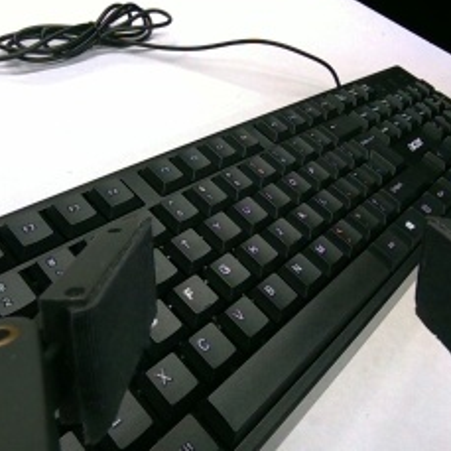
Prompt: How far is the space bar at (235, 406) to the black keyboard at (290, 201)? No need to be exact.
Response: 11 cm

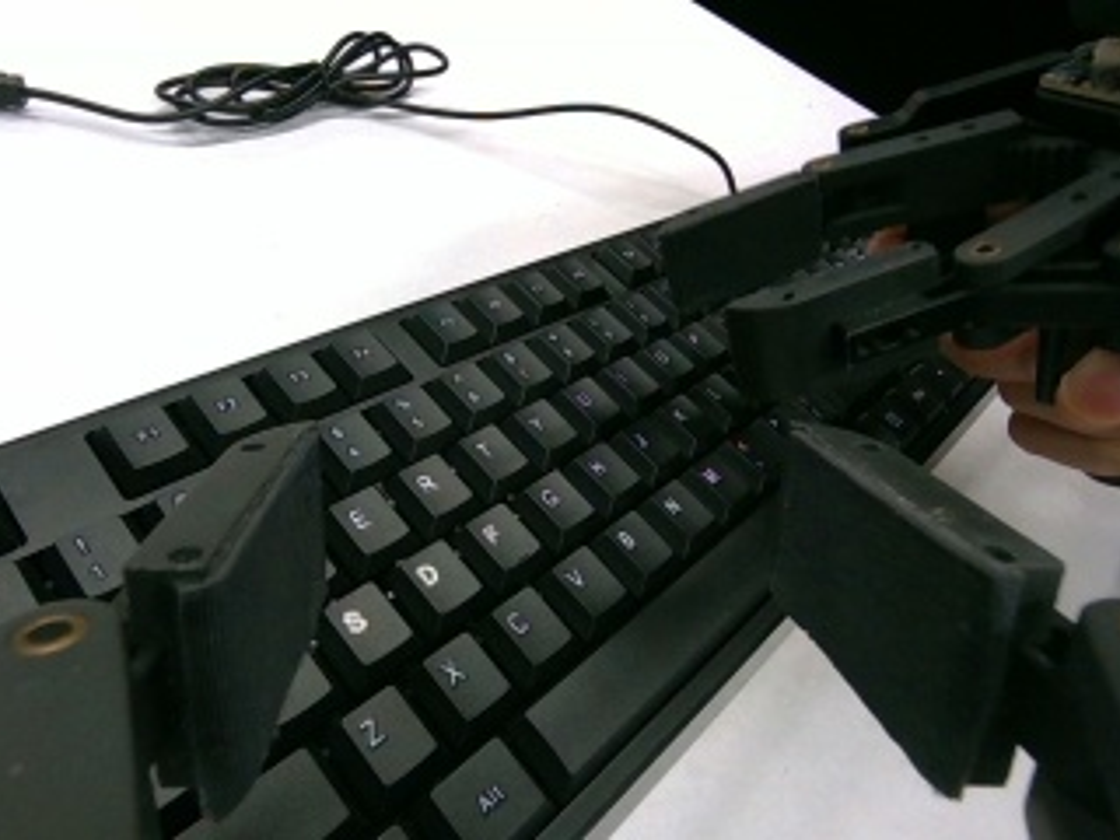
Prompt: How far is the black keyboard at (554, 453) to the space bar at (568, 733)? No need to be exact.
Response: 7 cm

